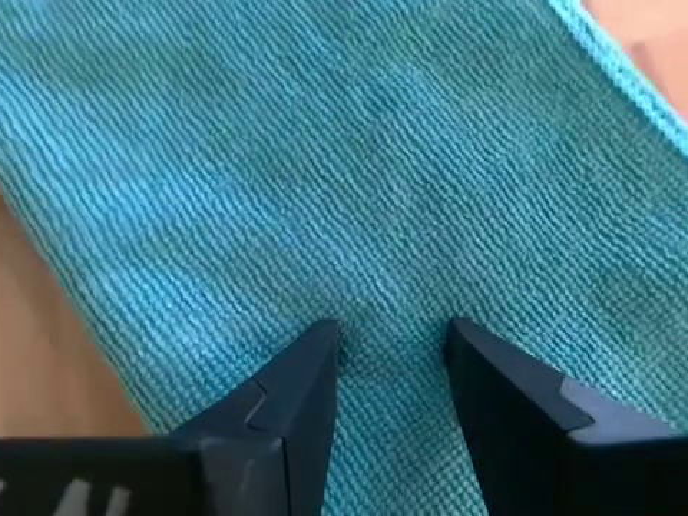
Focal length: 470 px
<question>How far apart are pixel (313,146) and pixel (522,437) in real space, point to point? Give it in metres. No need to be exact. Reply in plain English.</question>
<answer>Just about 0.08 m.</answer>
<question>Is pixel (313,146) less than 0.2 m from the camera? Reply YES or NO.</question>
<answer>YES</answer>
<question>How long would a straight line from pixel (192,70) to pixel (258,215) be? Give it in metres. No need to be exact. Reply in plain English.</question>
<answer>I get 0.04 m.</answer>
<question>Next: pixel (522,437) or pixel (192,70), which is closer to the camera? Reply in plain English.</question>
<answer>Pixel (522,437), it seems.</answer>
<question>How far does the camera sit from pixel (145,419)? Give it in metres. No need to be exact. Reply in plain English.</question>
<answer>Somewhere near 0.10 m.</answer>
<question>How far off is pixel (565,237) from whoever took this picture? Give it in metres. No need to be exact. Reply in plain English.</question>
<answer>Looks like 0.11 m.</answer>
